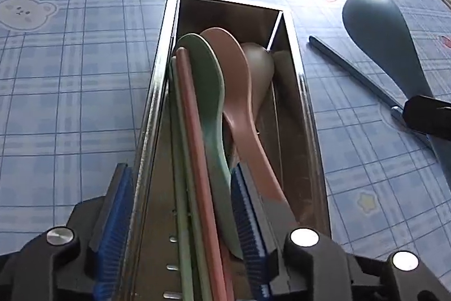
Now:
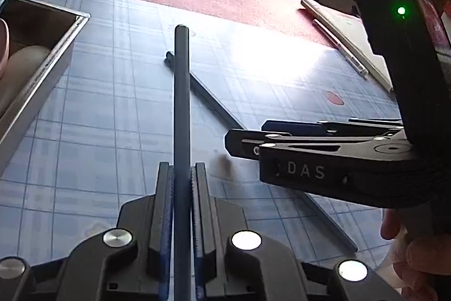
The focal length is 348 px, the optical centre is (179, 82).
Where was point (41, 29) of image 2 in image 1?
[242, 26]
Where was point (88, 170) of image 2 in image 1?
[338, 151]
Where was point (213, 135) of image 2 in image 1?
[394, 97]
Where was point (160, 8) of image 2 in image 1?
out of view
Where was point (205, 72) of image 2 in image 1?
hidden
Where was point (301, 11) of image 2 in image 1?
out of view
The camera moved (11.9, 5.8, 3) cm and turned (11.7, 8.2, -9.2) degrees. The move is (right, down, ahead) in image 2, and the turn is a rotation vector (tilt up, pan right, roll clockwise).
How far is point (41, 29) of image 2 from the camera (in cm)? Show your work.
Match in image 1: (242, 26)
Lens distortion: too large to triangulate
Estimated depth ≈ 25.0 cm
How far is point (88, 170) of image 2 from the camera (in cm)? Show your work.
Match in image 1: (338, 151)
Lens distortion: too large to triangulate
Estimated depth ≈ 19.0 cm
